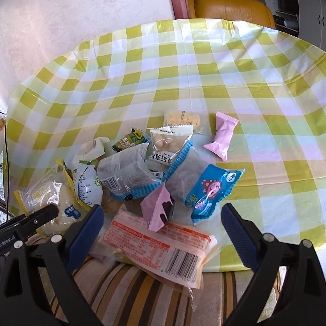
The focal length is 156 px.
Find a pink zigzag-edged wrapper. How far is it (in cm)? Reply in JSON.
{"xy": [157, 212], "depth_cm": 11.2}
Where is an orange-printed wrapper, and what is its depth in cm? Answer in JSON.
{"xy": [158, 247], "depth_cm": 11.6}
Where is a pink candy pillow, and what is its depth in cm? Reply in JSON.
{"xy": [223, 135], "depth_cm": 20.7}
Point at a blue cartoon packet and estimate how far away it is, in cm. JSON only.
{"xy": [210, 192], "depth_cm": 14.6}
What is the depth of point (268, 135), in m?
0.219
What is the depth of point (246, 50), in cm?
32.4
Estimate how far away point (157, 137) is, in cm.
21.1
